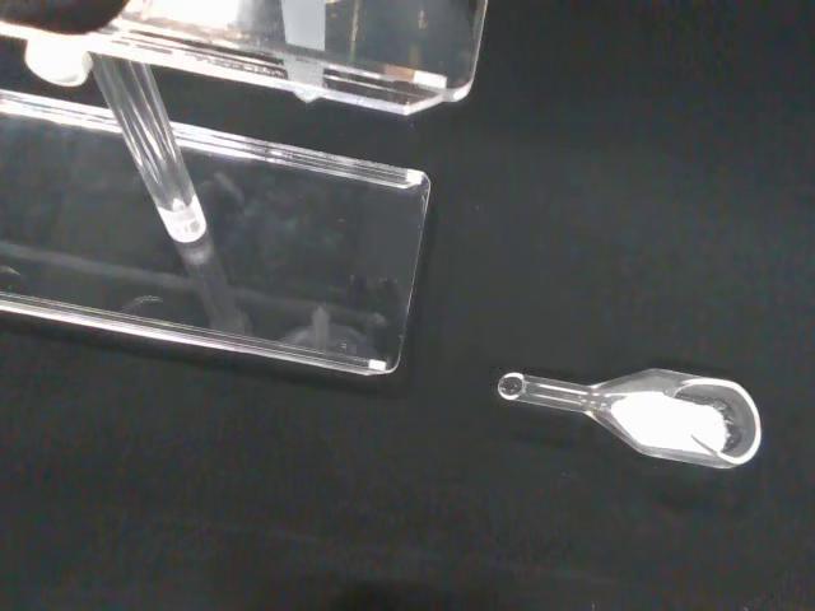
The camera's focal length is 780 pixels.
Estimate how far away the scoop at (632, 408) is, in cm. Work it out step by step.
Physical size ~ 10.7 cm
Opposite edges: (498, 384), (760, 431)
Size in the image = sqrt((760 - 498)**2 + (431 - 384)**2) = 266 px
Depth = focal length * physical size / size in the image = 780 * 10.7 / 266 = 31.4 cm
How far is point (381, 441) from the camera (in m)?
0.318
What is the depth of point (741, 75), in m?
0.397
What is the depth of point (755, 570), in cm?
31.5
